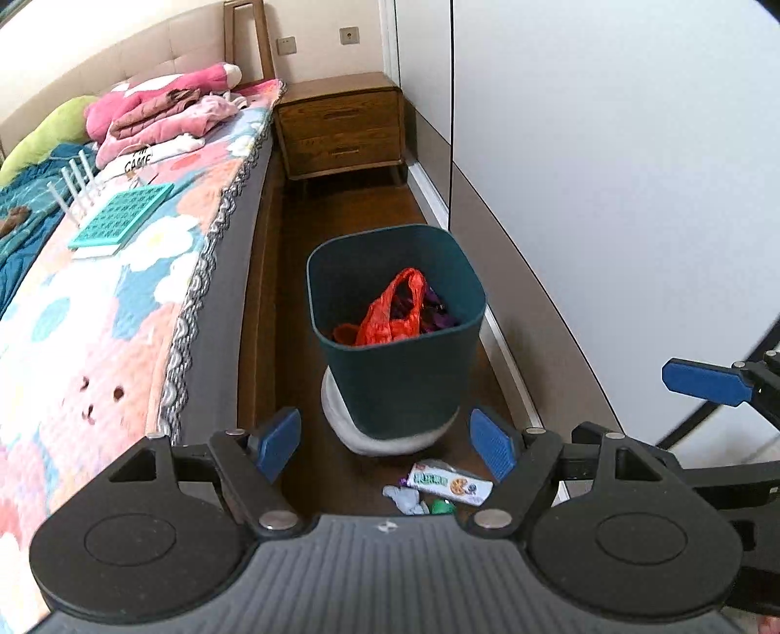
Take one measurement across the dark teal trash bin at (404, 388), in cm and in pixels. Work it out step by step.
Actual size ≈ 34.0 cm
Edges: (382, 229), (423, 432)
Apparent size = √((423 - 382)² + (432 - 229)²) = 207 px
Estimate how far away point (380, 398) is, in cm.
49.4
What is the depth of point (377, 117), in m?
1.239
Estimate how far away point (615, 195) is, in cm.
34.9
